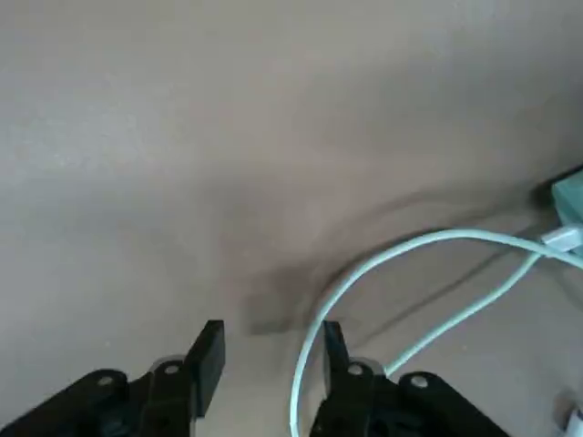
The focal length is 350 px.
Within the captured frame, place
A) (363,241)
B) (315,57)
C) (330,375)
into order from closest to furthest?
(330,375) < (315,57) < (363,241)

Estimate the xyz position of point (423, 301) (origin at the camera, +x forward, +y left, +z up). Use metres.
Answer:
(0.168, -0.062, -0.037)

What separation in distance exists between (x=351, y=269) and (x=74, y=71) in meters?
0.15

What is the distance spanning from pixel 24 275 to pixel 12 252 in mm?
12

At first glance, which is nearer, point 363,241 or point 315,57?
point 315,57

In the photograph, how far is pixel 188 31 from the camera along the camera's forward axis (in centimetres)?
14.0

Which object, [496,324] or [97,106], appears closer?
[97,106]

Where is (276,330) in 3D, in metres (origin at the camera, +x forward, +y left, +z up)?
(0.175, 0.008, -0.053)

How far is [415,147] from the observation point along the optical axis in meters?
0.15

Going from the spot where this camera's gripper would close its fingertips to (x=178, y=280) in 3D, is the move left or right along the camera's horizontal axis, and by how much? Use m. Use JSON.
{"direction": "left", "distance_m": 0.047}

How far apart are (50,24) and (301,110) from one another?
0.11m

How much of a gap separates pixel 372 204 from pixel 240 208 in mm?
58

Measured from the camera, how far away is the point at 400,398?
100 mm

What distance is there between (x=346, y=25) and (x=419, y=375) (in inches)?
5.03

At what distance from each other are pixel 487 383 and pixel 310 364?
92 mm

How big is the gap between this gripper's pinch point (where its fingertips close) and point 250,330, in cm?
2.4

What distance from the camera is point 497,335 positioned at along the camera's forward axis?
172 mm

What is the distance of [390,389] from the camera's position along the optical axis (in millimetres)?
104

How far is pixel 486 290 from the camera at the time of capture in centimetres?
16.6

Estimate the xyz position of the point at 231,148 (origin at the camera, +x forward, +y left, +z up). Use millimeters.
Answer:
(152, 26, 32)

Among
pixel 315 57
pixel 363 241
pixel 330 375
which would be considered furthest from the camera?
pixel 363 241

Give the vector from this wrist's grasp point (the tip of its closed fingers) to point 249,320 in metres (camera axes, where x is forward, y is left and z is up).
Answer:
(0.018, 0.013, 0.003)

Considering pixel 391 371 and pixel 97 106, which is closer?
pixel 97 106

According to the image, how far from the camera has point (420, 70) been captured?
0.14m

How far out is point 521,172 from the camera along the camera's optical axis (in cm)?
15.0

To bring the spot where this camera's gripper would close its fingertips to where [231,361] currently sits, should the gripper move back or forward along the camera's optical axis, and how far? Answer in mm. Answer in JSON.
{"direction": "forward", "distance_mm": 25}

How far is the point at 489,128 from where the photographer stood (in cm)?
14.6
